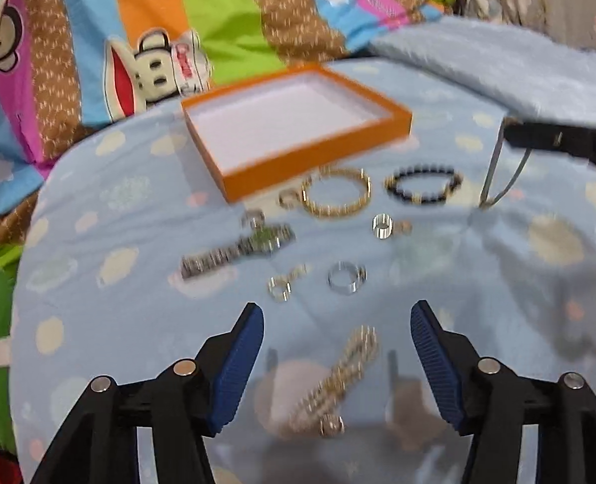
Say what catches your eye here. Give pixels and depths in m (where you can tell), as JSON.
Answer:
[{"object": "earring", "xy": [281, 285], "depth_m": 0.198}, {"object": "pearl bracelet", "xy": [339, 381]}, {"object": "silver watch", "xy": [239, 248], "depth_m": 0.219}, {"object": "band", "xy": [494, 181]}, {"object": "empty orange box", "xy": [320, 154], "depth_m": 0.265}, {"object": "gold chain bracelet", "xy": [334, 196]}]

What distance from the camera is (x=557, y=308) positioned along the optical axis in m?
0.16

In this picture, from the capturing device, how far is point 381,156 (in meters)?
0.28

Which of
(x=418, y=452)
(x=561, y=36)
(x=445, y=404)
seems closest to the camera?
(x=445, y=404)

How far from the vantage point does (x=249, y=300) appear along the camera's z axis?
19.3 cm

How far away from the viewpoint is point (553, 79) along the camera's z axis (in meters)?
0.41

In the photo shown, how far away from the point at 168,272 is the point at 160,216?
6.6 centimetres

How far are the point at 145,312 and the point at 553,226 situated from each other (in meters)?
0.34

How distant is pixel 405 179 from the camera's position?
25.9 cm

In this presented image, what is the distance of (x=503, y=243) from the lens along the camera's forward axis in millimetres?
199

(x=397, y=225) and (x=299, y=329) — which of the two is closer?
(x=299, y=329)

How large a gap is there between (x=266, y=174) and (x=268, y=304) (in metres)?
0.11

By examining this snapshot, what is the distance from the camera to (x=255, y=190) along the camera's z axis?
0.26 m

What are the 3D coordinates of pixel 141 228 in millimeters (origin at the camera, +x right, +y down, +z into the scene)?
(-138, -10, 246)

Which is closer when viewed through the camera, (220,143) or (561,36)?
(220,143)

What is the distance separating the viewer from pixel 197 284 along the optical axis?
0.20 m

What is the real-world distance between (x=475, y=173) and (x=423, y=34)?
1.689 ft

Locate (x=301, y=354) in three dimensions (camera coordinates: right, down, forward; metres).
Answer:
(0.001, 0.064, 0.166)
